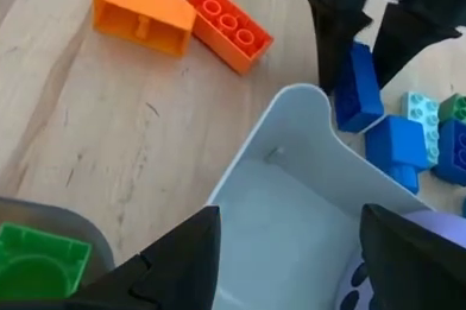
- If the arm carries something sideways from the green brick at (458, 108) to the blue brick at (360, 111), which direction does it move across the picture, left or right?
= left
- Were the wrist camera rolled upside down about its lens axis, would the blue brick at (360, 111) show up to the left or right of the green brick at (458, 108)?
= right
